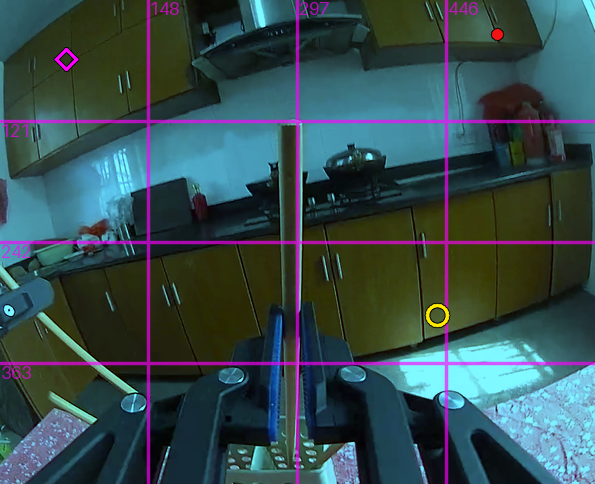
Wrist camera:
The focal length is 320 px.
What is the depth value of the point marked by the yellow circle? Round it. 5 ft
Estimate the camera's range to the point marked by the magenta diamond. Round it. 4 ft
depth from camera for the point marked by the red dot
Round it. 4 ft
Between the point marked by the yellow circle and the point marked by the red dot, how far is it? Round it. 5 ft
